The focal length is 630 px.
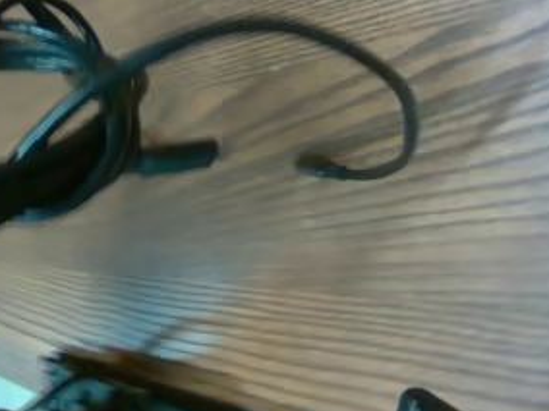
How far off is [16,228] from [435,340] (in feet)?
1.399

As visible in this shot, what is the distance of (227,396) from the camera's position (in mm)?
423

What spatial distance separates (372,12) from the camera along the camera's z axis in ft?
0.955

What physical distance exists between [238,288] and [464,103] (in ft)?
0.586

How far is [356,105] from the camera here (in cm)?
30.8

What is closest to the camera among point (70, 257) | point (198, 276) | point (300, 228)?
point (300, 228)

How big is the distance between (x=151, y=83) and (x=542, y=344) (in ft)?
0.852

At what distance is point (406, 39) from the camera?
11.16 inches

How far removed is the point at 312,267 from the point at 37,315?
363 mm

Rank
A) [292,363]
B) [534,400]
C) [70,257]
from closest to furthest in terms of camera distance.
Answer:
1. [534,400]
2. [292,363]
3. [70,257]

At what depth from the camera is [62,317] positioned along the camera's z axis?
0.562 m

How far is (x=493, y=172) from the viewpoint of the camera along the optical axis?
0.900ft

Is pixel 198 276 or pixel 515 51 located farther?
pixel 198 276

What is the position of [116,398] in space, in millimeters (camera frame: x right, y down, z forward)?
(-115, 141, 447)

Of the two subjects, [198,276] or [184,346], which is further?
[184,346]

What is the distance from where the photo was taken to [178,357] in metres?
0.450

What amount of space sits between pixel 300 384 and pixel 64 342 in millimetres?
287

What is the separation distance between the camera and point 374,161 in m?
0.309

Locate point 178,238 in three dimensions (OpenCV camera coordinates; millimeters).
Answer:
(-66, 22, 419)

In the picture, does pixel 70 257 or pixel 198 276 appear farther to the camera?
pixel 70 257

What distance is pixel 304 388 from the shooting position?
0.374 m

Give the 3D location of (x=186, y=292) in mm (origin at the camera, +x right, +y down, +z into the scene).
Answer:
(-62, 59, 428)

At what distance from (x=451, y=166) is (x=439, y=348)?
8.6cm
